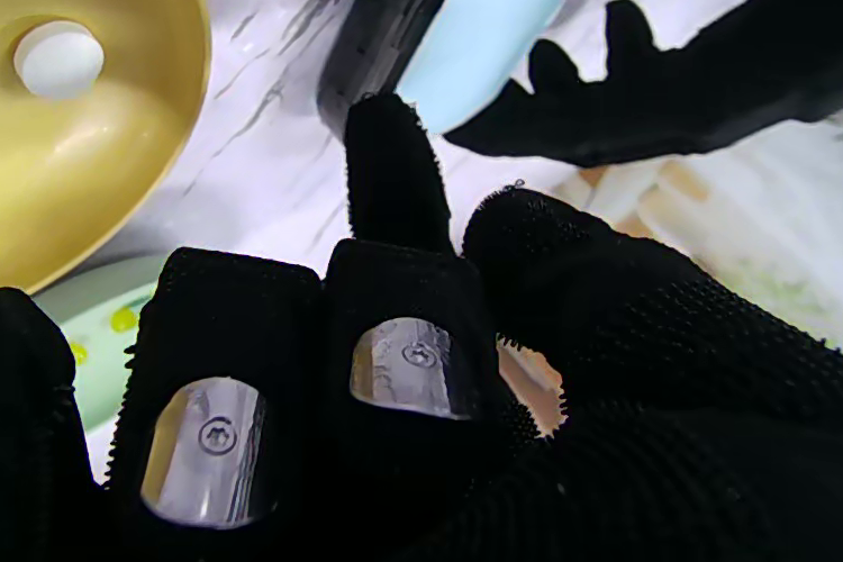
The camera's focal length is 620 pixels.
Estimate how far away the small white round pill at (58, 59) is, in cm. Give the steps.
True size ≈ 1.4 cm
Edges: (58, 20), (58, 98)
Size in the image = 98 − 20 = 78 px
Depth = focal length × true size / size in the image = 620 × 1.4 / 78 = 11.1 cm
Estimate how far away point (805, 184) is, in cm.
69.7
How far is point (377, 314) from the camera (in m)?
0.071
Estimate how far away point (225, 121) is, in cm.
15.7
